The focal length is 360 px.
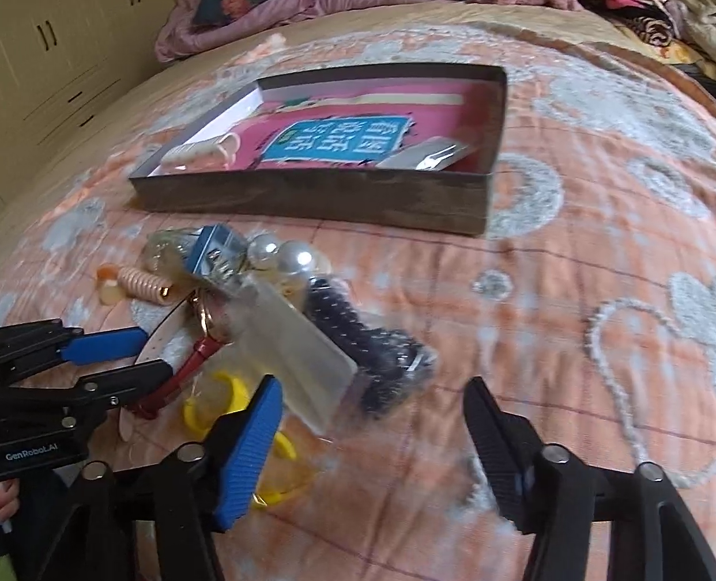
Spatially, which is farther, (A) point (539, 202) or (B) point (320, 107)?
(B) point (320, 107)

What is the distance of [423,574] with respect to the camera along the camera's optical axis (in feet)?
0.32

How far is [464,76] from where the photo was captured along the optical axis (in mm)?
304

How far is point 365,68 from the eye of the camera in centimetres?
33.9

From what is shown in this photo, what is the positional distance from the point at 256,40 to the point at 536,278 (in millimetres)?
1358

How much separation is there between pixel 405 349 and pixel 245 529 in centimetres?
10.7

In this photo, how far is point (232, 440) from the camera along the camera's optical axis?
0.267 ft

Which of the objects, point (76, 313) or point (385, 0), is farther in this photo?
point (385, 0)

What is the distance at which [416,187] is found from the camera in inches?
7.00

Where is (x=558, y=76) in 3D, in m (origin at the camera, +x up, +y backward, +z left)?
(0.286, -0.349, -0.260)

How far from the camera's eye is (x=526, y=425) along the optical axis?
0.08 metres

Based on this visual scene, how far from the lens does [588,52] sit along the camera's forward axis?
40.1 cm

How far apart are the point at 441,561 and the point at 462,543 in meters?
0.01

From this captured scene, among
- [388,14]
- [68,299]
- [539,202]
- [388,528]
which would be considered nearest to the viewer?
[388,528]

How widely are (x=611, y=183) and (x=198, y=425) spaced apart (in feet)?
0.95

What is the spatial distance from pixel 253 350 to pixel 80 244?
0.29 metres

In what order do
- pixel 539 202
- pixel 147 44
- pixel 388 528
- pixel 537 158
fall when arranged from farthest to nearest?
pixel 147 44 > pixel 537 158 > pixel 539 202 > pixel 388 528

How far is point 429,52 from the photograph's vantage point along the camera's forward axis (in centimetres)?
46.0

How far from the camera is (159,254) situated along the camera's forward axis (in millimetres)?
224

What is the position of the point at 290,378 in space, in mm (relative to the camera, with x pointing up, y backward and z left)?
(-39, -152, 30)

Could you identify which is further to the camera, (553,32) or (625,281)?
(553,32)

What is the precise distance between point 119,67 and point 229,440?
9.159 feet

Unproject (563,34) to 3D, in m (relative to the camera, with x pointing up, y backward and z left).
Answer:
(0.590, -0.544, -0.459)
